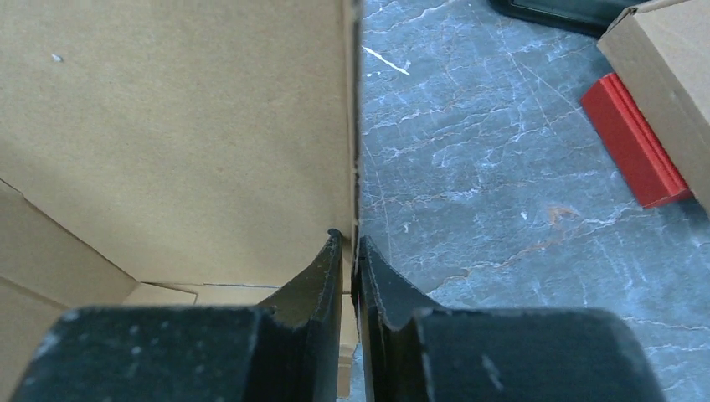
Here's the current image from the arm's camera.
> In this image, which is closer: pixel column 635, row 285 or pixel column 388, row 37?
pixel column 635, row 285
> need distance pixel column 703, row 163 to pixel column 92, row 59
10.6 inches
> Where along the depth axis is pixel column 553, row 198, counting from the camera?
8.8 inches
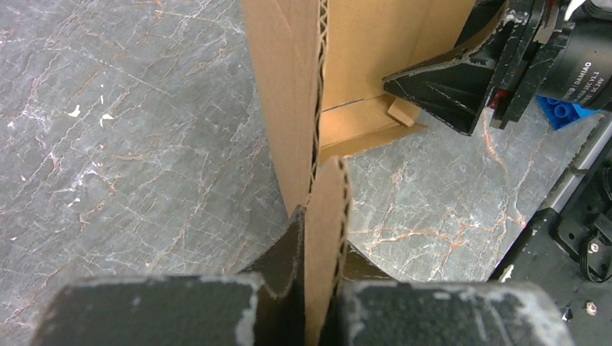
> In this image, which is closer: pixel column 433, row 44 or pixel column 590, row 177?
pixel column 433, row 44
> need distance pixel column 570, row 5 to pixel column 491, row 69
1.9 inches
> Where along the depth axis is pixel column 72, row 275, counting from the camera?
10.0 inches
